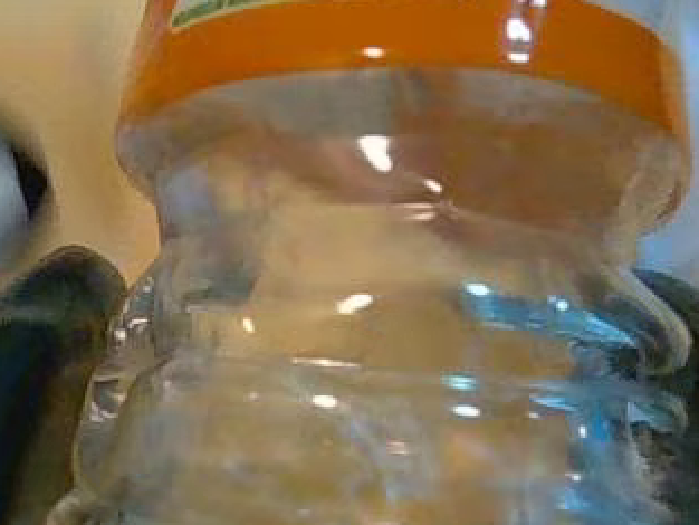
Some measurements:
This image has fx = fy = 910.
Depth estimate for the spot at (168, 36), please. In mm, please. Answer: Approx. 78 mm.
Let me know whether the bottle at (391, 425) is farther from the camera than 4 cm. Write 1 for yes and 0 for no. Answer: 1
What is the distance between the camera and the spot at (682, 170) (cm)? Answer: Approx. 8.6 cm.
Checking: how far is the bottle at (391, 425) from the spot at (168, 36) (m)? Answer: Approx. 0.038 m.
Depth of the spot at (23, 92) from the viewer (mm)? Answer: Approx. 162 mm.
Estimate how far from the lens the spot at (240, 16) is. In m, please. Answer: Approx. 0.073 m.
